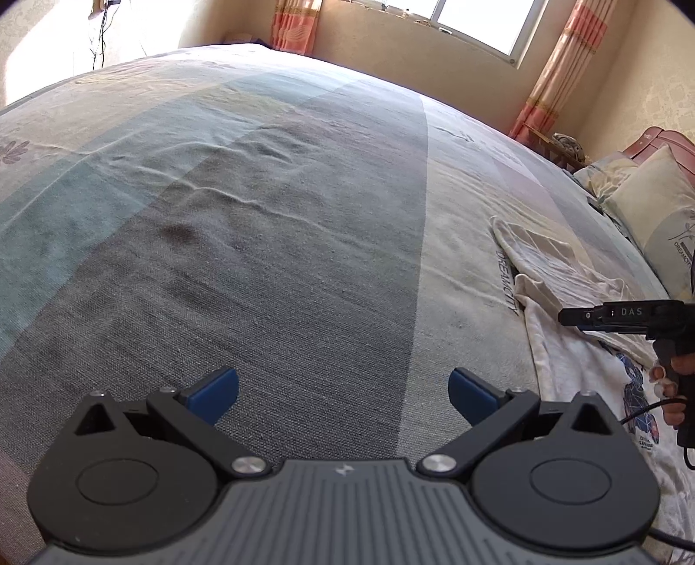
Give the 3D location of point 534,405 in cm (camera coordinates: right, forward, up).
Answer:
(5.5, 7.9, -3.3)

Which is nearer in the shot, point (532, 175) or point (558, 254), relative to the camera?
point (558, 254)

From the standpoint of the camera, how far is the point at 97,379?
0.132 meters

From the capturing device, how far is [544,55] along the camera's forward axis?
155.0 centimetres

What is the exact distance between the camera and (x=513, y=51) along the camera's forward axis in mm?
1656

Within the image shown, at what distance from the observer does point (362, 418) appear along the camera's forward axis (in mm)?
168

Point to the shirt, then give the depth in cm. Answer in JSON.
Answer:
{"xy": [560, 277], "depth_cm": 36.6}

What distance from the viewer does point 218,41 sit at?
1.662m

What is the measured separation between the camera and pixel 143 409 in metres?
0.079

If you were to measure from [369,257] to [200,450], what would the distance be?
0.215 metres

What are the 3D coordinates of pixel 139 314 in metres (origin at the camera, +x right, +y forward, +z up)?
(-0.122, 0.165, -0.013)

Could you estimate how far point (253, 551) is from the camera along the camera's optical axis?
3.7cm

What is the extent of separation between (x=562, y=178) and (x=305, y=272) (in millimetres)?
1345

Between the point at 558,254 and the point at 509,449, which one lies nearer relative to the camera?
the point at 509,449

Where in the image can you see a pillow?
[656,208]

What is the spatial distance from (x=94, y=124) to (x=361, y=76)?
1.059 metres

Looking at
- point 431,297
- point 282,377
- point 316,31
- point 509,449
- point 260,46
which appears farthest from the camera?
point 316,31

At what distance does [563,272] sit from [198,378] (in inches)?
17.88

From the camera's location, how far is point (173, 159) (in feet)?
0.928
